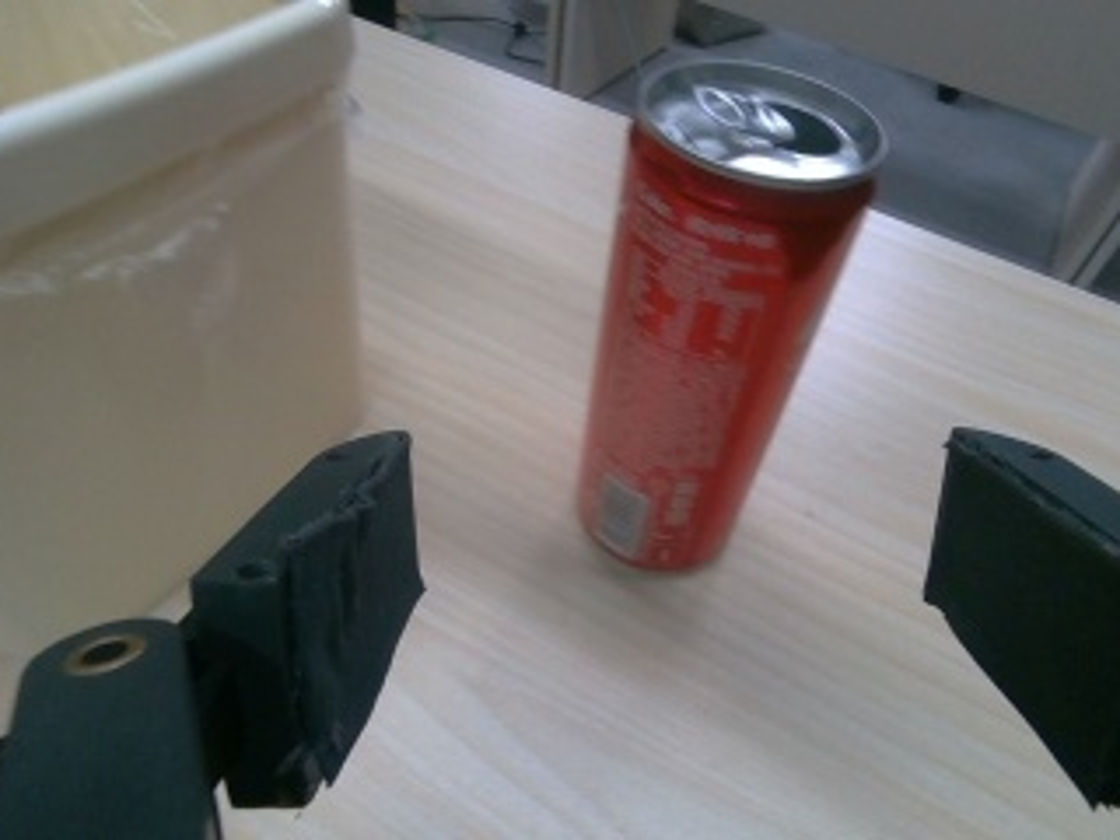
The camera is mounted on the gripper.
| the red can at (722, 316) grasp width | 5 cm. |
